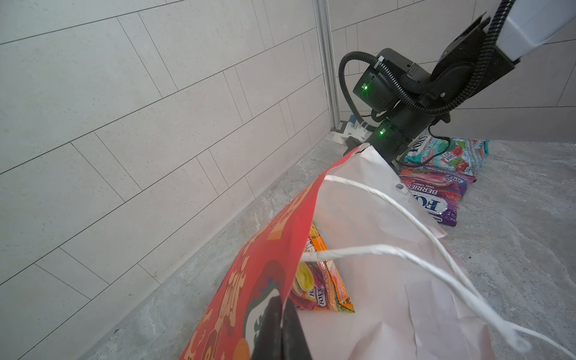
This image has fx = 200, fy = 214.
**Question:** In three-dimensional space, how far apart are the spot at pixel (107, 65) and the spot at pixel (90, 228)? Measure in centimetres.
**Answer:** 28.8

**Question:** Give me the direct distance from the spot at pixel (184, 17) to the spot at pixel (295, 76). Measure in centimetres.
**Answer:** 34.7

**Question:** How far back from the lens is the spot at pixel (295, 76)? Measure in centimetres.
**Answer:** 65.8

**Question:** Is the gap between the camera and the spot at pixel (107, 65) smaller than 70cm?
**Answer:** Yes

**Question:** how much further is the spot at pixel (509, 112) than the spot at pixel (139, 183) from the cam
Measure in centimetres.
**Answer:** 8.8

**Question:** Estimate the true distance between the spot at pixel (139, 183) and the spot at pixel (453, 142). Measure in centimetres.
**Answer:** 73.7

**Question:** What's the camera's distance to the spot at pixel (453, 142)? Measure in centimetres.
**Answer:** 48.8

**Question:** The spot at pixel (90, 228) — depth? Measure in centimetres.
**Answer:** 39.2

